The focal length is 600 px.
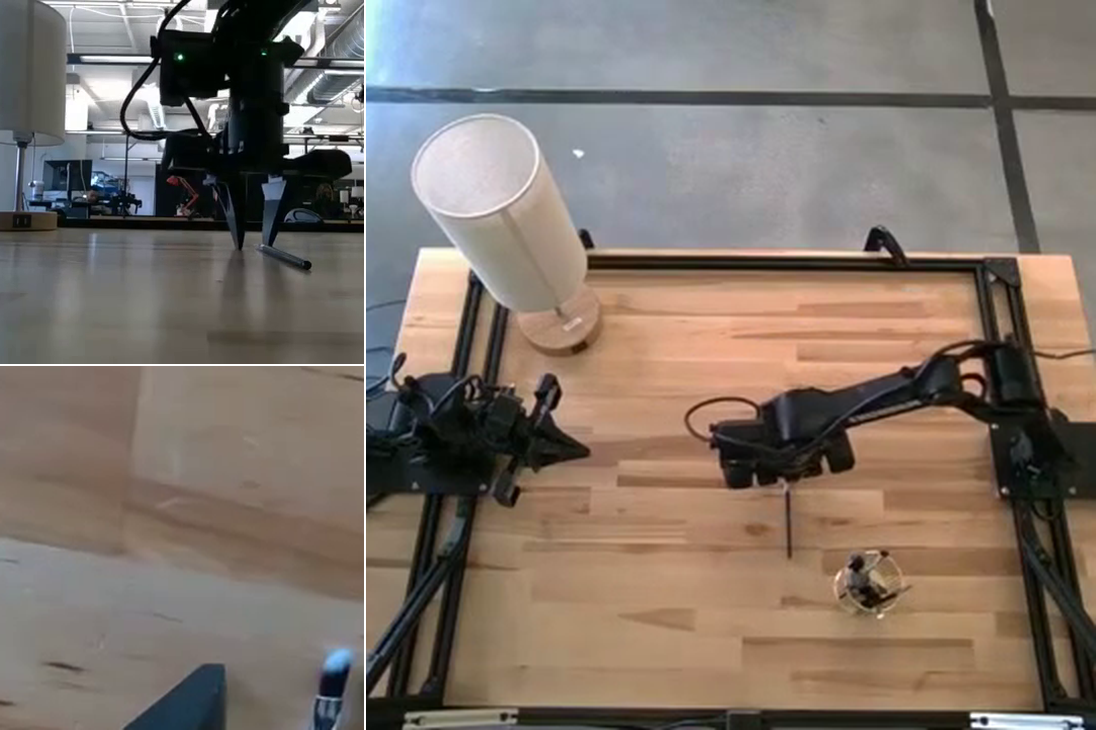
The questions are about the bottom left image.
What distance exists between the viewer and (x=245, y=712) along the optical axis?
0.108 metres

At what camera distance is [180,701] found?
8.5 cm

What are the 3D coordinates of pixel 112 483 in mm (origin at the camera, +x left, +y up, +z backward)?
(11, 10, -99)

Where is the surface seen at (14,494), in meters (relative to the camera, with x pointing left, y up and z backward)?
(0.027, 0.009, -0.101)

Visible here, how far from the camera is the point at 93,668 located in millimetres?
108

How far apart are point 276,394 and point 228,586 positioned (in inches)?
1.27

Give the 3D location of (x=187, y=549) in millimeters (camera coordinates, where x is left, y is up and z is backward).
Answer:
(-1, 0, -101)

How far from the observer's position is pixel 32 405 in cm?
9.7

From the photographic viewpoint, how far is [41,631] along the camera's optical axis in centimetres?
10.7

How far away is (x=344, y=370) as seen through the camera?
0.091 metres

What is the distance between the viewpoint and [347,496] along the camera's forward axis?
96mm

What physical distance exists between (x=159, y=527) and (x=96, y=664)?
0.028 m

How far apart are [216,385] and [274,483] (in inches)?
0.69

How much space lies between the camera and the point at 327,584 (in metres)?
0.100

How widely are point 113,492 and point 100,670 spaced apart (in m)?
0.032

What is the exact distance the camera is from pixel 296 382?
0.302 ft

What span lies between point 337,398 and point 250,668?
0.048m
